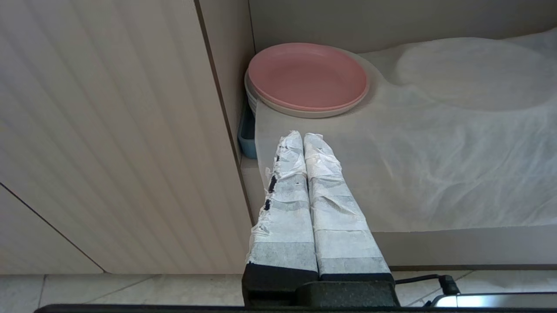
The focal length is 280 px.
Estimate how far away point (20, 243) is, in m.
0.567
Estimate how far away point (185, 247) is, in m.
0.564
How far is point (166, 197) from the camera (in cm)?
45.3
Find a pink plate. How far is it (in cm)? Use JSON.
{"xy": [307, 75], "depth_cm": 48.3}
